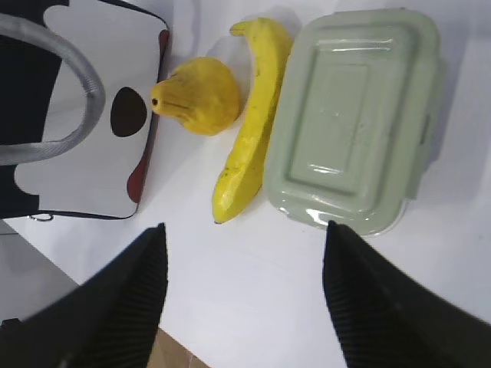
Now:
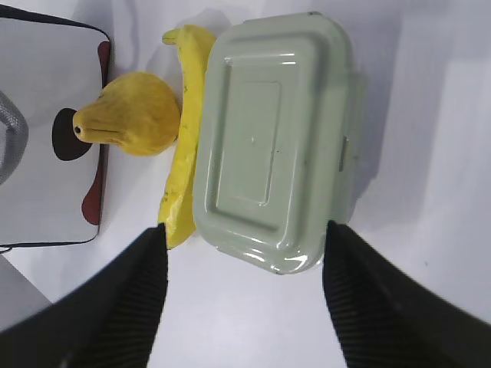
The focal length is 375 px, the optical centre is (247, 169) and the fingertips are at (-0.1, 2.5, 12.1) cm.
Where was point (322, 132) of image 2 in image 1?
[409, 109]
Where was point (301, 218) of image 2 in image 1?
[380, 185]
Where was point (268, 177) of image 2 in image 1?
[350, 148]
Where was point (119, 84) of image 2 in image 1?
[191, 65]
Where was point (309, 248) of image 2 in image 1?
[385, 211]
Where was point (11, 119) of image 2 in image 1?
[92, 87]
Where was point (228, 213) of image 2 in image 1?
[303, 181]
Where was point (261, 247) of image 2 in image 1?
[335, 211]
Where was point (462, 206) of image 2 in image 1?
out of view
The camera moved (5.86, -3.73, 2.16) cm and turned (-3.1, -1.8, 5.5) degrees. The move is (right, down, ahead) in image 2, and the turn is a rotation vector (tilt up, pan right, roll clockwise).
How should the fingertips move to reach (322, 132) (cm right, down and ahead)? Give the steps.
In image 1: (409, 109)
Lens distortion: small
Without the rotation = (409, 109) rotated by (3.1, 1.8, -5.5) degrees = (417, 71)
Parallax in x = 417 - 322 = 95 px
Pixels from centre = 417 - 247 = 170 px
Depth = (focal length * move right - pixels from centre * move ahead) / parallax = (375 * 5.86 - 170 * 2.16) / 95 = (2197.5 - 367.2) / 95 = 1830.3 / 95 = 19.3 cm
Right of the camera = (x - centre x) * depth / focal length = (322 - 247) * 19.3 / 375 = 3.9 cm
Down from the camera = (y - centre y) * depth / focal length = (132 - 169) * 19.3 / 375 = -1.9 cm
From the fingertips = (right, down, depth) - fingertips = (3.9, -1.9, 19.3) - (-0.1, 2.5, 12.1) = (4.0, -4.4, 7.2) cm
Would the fingertips close on that exact spot? no
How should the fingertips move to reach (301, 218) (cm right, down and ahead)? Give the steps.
In image 1: (380, 185)
Lens distortion: small
Without the rotation = (380, 185) rotated by (3.1, 1.8, -5.5) degrees = (393, 151)
Parallax in x = 393 - 301 = 92 px
Pixels from centre = 393 - 247 = 146 px
Depth = (focal length * move right - pixels from centre * move ahead) / parallax = (375 * 5.86 - 146 * 2.16) / 92 = (2197.5 - 315.36) / 92 = 1882.14 / 92 = 20.5 cm
Right of the camera = (x - centre x) * depth / focal length = (301 - 247) * 20.5 / 375 = 3.0 cm
Down from the camera = (y - centre y) * depth / focal length = (218 - 169) * 20.5 / 375 = 2.7 cm
From the fingertips = (right, down, depth) - fingertips = (3.0, 2.7, 20.5) - (-0.1, 2.5, 12.1) = (3.1, 0.2, 8.4) cm
Would the fingertips close on that exact spot? no
